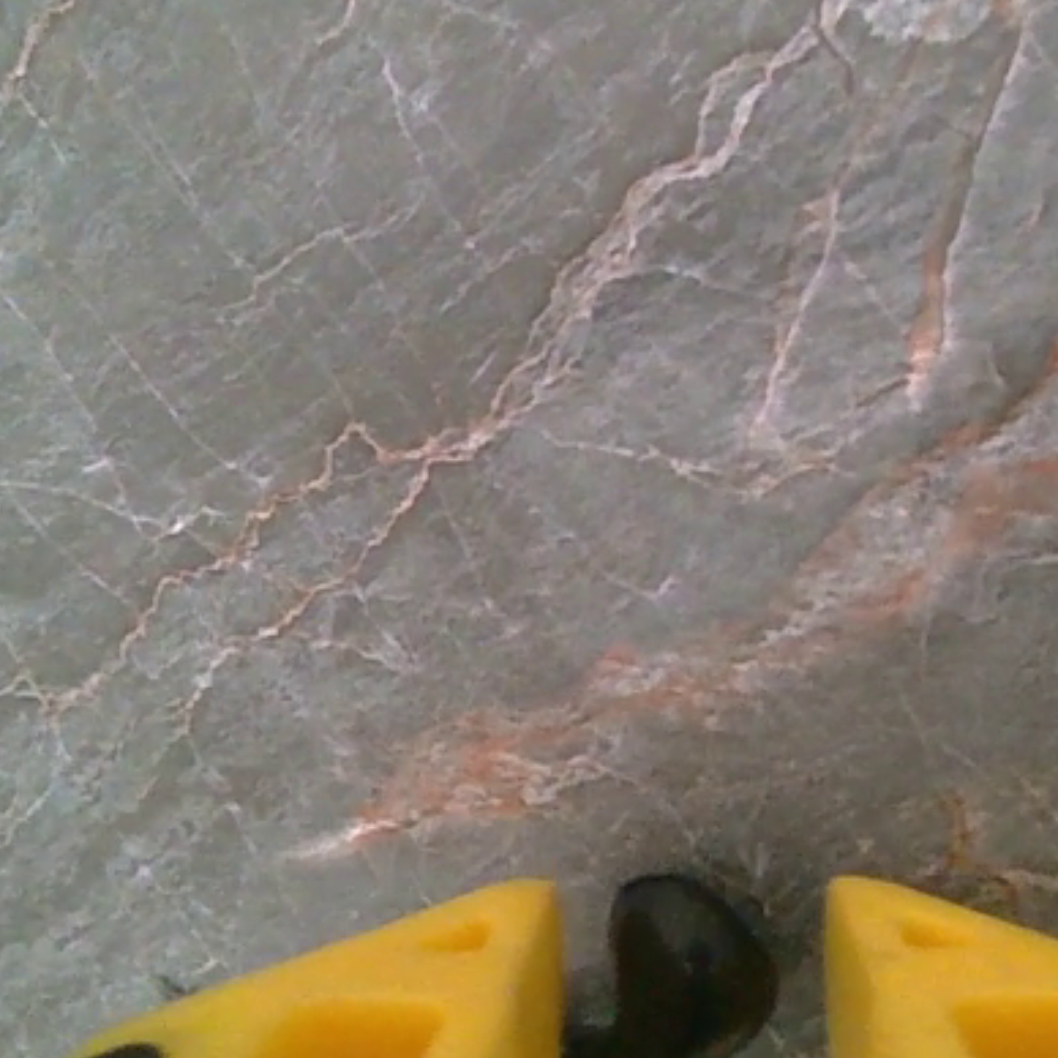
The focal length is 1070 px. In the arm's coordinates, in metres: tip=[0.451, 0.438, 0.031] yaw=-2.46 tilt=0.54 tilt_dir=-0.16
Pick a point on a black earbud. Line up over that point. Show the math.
Black earbud: at (683, 988)
Going straight down, the gripper lands at: (697, 929)
Gap right in the image ≈ 0.001 m
Gap up in the image ≈ -0.003 m
Image right, in the arm's axes = (cos(yaw), sin(yaw)) = (cos(-2.46), sin(-2.46)) = (-0.777, -0.630)
Image up, in the arm's axes = (-sin(yaw), cos(yaw)) = (0.630, -0.777)
Move = gap right · image right + gap up · image up = 0.001 · (-0.777, -0.630) + (-0.003) · (0.630, -0.777) = (-0.003, 0.002) m
Target = tip + move = (0.451, 0.438) + (-0.003, 0.002) = (0.448, 0.440) m
Length of the move = √((-0.003)² + 0.002²) = 0.004 m
Lined up before the move (within 0.02 m)? 0.004 < 0.02, so yes
